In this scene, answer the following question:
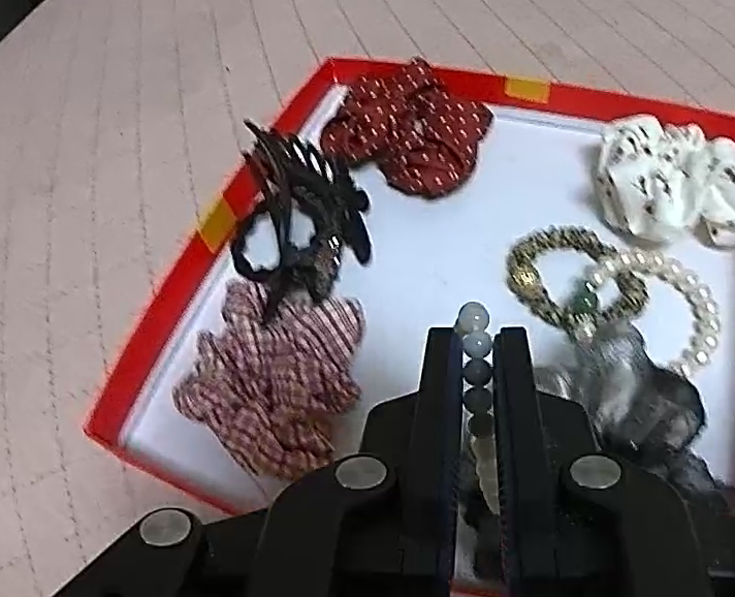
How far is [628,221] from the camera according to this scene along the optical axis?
27.7 centimetres

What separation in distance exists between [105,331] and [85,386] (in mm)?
34

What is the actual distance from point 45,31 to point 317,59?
34.3cm

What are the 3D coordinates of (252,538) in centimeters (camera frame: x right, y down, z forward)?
(-1.6, 3.3, 8.2)

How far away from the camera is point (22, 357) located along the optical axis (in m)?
0.319

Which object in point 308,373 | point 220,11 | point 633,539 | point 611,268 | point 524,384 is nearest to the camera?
point 633,539

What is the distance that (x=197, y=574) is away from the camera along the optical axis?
0.244 ft

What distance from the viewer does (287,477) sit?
230 mm

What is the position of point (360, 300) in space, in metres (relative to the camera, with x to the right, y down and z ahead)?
(-0.003, 0.001, 0.296)

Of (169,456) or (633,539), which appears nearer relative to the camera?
(633,539)

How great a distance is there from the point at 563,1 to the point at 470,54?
4.00 inches

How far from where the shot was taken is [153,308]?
28.5cm

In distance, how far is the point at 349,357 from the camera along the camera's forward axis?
0.916 feet

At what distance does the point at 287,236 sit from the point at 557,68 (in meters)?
0.224

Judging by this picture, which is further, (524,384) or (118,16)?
(118,16)

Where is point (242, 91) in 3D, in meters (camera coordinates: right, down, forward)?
(-0.090, -0.139, 0.420)

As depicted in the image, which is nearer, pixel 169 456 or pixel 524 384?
pixel 524 384

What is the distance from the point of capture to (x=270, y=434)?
0.772ft

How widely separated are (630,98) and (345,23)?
234mm

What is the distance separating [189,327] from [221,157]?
0.419 ft

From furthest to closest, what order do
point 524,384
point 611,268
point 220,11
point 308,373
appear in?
point 220,11 → point 611,268 → point 308,373 → point 524,384

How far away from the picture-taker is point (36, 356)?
1.042 feet

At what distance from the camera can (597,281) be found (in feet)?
0.884
